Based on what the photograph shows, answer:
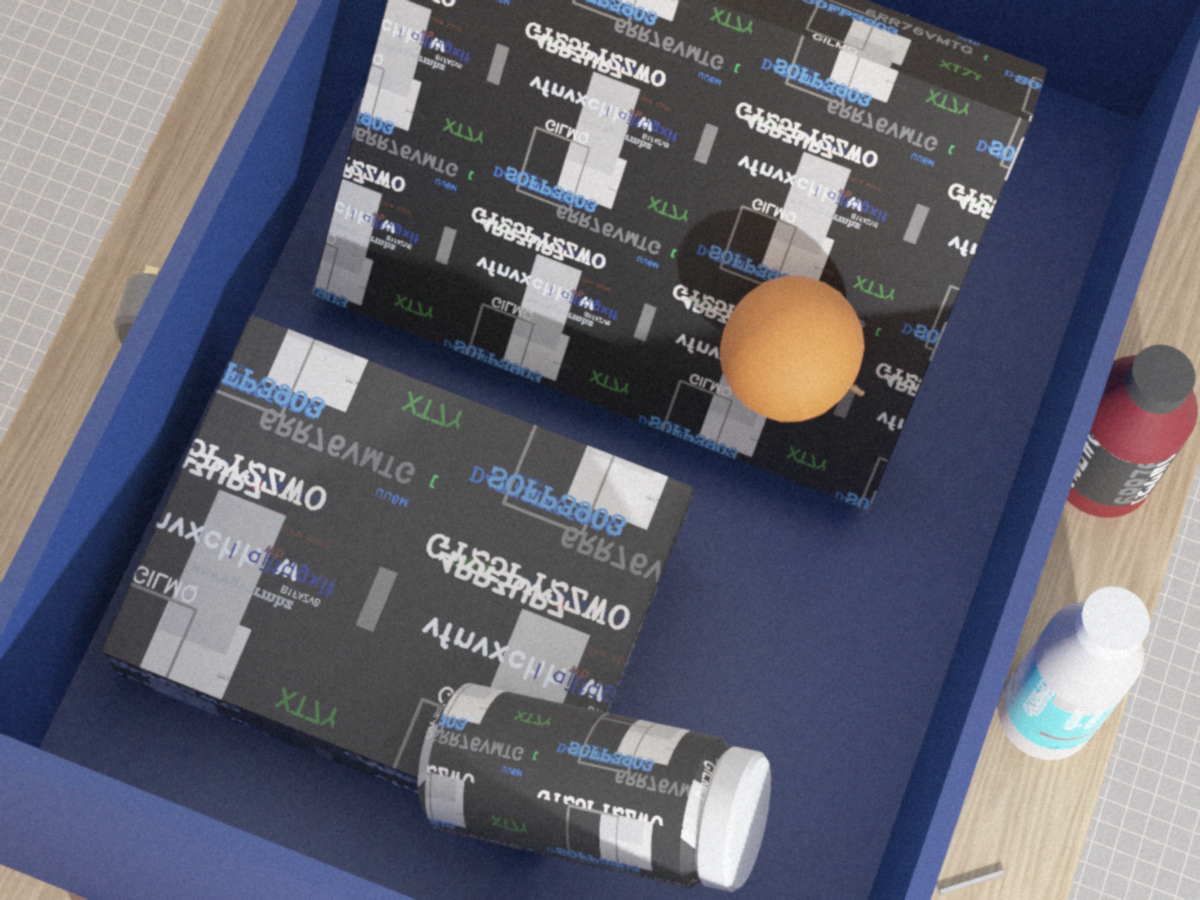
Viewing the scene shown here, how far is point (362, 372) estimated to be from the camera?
1.342m

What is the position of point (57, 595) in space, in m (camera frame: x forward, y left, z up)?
(1.263, 0.234, -0.063)

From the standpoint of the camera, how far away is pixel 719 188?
1335 mm

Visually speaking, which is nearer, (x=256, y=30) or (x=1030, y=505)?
(x=1030, y=505)

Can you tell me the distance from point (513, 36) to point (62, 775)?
39.2 centimetres

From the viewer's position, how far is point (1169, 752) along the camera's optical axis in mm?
2191

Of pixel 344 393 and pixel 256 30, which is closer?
pixel 344 393

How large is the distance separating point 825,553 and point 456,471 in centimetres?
20.3

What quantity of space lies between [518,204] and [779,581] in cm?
22.3

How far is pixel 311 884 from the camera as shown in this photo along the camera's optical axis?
1.162 metres

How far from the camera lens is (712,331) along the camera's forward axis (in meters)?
1.376

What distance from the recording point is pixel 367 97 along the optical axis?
4.452 ft

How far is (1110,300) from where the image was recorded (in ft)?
4.289

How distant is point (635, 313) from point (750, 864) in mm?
283

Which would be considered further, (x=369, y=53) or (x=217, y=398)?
(x=369, y=53)

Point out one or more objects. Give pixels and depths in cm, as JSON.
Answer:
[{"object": "box", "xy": [385, 558], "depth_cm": 132.0}]

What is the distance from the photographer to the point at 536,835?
1230 mm

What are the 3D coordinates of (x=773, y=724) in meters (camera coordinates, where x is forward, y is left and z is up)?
(1.387, -0.082, -0.130)
